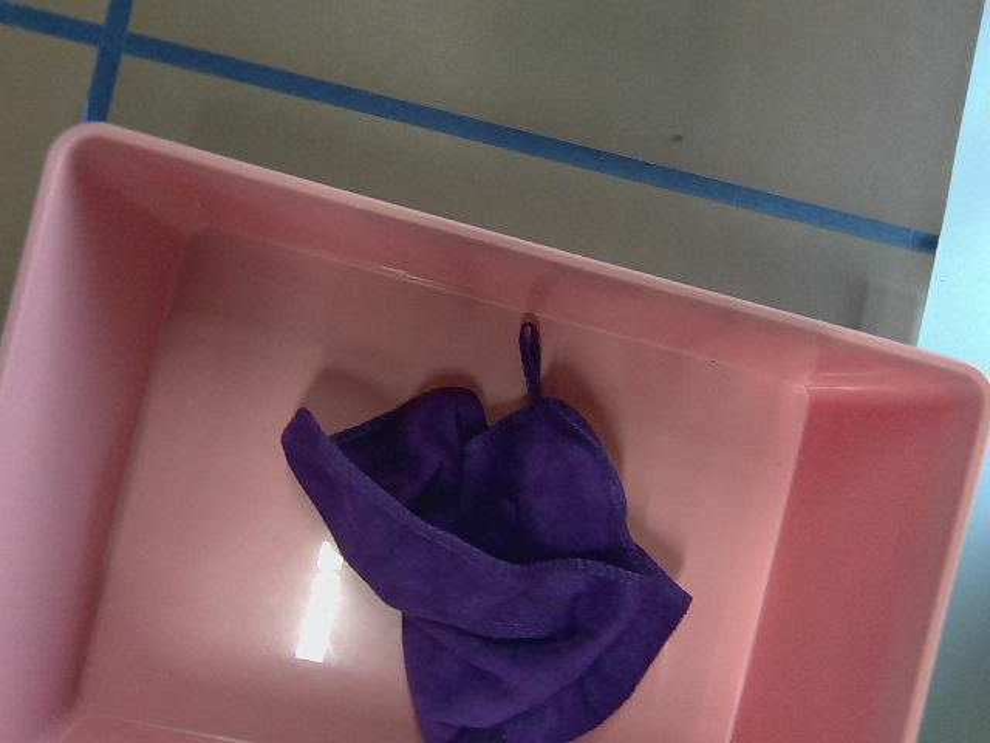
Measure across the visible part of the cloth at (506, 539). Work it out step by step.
Actual size ≈ 10.9 cm
Opposite edges: (384, 600), (620, 483)
Size in pixels = √((620 − 384)² + (600 − 483)²) = 263 px
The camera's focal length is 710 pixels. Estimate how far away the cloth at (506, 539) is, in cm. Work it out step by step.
Distance from the camera = focal length × actual size ÷ size in pixels = 710 × 10.9 ÷ 263 = 29.4 cm
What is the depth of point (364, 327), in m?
0.33
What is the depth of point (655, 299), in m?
0.25
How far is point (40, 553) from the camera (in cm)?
26.2
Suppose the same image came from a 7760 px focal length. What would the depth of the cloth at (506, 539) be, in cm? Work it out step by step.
Distance from the camera = focal length × actual size ÷ size in pixels = 7760 × 10.9 ÷ 263 = 321.6 cm
